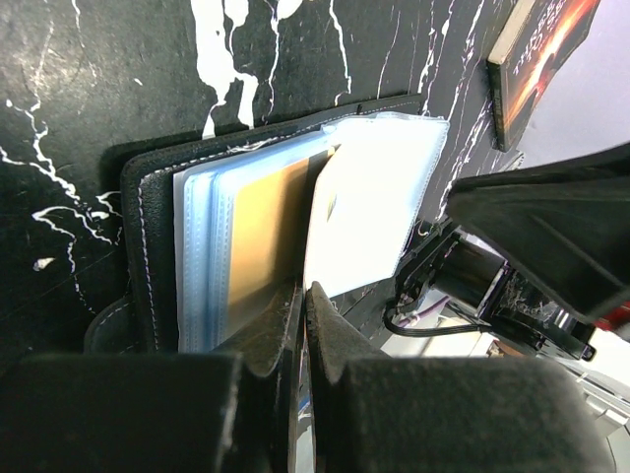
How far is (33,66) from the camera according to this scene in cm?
6.6

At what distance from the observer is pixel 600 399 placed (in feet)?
2.005

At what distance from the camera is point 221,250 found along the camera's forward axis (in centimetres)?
10.5

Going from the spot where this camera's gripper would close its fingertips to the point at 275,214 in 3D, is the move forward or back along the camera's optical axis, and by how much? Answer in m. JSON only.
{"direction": "back", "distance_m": 0.030}

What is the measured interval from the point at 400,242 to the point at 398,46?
0.096 meters

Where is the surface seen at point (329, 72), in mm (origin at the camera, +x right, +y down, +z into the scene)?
(7, -57, 132)

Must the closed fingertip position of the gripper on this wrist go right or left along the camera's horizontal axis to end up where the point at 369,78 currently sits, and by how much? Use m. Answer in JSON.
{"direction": "right", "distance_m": 0.026}

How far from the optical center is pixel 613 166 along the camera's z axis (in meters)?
0.171

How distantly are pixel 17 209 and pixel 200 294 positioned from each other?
49 mm

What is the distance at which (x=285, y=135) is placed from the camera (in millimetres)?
124

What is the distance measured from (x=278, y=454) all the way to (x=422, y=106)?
190 millimetres

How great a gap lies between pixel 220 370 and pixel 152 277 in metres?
0.075

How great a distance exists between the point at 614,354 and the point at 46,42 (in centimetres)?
42.6

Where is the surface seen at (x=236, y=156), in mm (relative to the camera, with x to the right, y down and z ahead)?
(-20, -23, 107)

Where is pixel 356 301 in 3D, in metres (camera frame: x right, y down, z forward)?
(0.035, 0.044, 0.277)

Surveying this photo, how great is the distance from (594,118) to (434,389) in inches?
24.95

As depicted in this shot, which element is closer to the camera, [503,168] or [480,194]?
[480,194]

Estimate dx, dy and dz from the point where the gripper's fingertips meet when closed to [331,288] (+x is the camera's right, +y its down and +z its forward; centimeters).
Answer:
(1.4, 0.6, 4.7)

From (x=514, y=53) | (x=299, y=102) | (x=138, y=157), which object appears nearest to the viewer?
(x=138, y=157)

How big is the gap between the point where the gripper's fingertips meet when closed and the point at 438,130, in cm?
9.2

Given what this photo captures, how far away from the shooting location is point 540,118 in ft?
1.805

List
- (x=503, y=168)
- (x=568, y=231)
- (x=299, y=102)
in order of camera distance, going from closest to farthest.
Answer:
(x=299, y=102), (x=568, y=231), (x=503, y=168)

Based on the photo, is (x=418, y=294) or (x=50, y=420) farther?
(x=418, y=294)

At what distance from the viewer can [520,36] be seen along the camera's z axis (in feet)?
0.859

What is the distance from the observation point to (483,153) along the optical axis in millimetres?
385

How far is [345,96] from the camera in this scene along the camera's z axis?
0.145 metres

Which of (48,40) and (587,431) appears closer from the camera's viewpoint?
(587,431)
